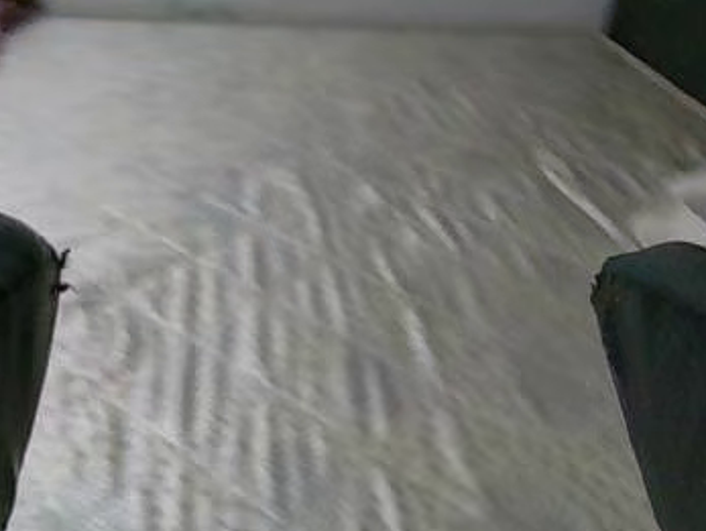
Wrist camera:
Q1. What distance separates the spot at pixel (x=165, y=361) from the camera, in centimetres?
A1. 69.5 cm, roughly.

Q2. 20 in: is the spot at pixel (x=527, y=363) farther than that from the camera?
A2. Yes.

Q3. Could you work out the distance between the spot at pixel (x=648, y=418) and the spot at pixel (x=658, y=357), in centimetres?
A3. Estimated: 0.8 cm.

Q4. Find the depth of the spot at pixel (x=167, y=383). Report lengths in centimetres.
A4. The depth is 67.4 cm.

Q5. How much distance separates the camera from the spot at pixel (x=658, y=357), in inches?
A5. Roughly 3.7 in.

